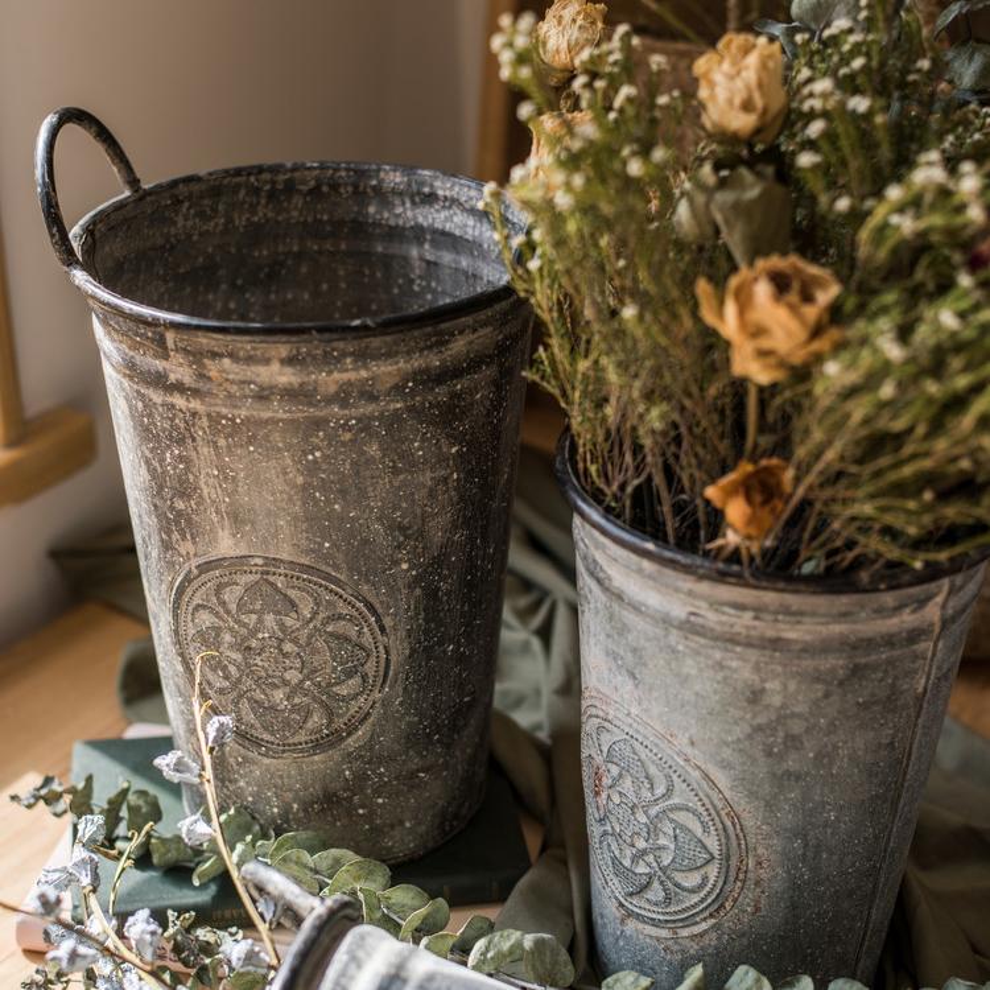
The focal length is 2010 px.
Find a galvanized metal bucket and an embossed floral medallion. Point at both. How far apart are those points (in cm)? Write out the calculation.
Galvanized metal bucket: at (317, 473), depth ≈ 86.0 cm
Embossed floral medallion: at (658, 824), depth ≈ 84.5 cm
Difference in the image plane ≈ 20.7 cm
Depth difference = 86.0 − 84.5 = 1.5 cm
Straight-line distance = √(difference in the image plane² + depth difference²) = √(20.7² + 1.5²) = 20.8 cm
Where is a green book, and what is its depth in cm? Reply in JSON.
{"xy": [219, 902], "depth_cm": 95.1}
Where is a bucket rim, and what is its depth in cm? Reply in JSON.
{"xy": [288, 328], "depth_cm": 81.5}
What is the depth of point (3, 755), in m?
1.061
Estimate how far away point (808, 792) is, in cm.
81.5
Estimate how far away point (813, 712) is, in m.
0.795
